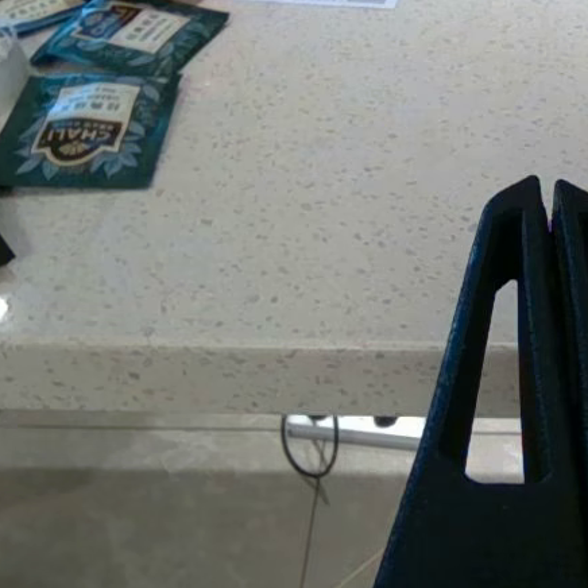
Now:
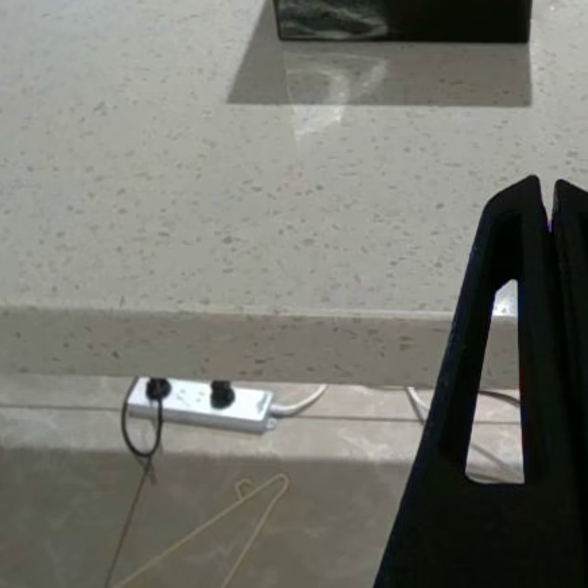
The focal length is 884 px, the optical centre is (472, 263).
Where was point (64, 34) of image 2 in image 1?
[528, 62]
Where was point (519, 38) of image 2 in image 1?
out of view
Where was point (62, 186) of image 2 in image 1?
out of view
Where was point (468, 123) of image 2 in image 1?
out of view
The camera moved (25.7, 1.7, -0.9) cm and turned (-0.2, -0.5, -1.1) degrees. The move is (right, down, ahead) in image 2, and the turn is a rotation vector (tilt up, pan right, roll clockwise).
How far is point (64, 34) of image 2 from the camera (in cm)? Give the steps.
Match in image 1: (528, 62)
Lens distortion: small
Corrected for the turn = (528, 62) rotated by (0.2, 0.5, 1.1) degrees = (540, 60)
Shift in x = 540 - 64 = 476 px
Pixels from centre = 540 - 472 = 68 px
Depth = (focal length * move right - pixels from centre * move ahead) / shift = (884 * 25.7 - 68 * (-0.9)) / 476 = (22718.8 - (-61.2)) / 476 = 22780 / 476 = 47.9 cm
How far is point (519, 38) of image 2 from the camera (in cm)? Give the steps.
Match in image 1: out of view, so can't triangulate
Estimated depth ≈ 46.9 cm
